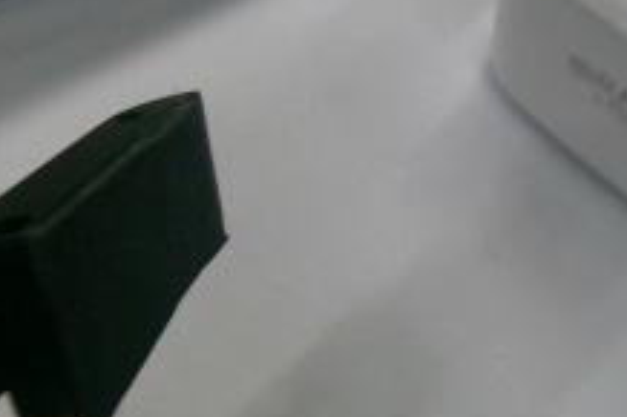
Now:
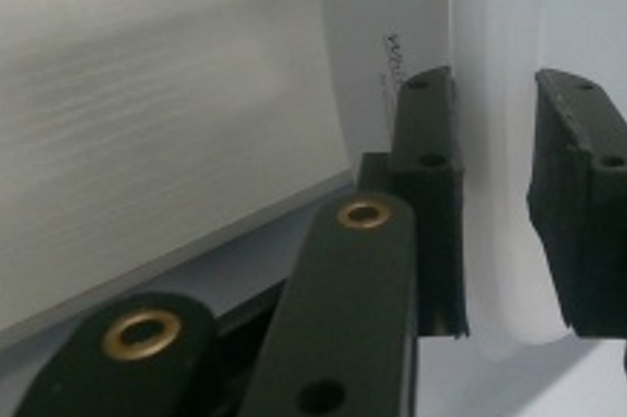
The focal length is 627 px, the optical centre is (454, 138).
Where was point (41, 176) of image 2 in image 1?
out of view
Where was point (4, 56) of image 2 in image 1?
out of view
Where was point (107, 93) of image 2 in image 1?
out of view
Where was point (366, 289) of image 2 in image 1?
on the gripper
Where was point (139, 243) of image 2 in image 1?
out of view
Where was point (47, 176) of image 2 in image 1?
out of view
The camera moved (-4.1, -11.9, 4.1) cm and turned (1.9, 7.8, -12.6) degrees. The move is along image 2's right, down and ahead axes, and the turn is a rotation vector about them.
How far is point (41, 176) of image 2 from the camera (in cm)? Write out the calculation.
Match in image 1: out of view, so can't triangulate
Estimated depth: about 14.5 cm
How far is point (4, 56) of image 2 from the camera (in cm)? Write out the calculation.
Match in image 1: out of view, so can't triangulate
Estimated depth: about 15.8 cm
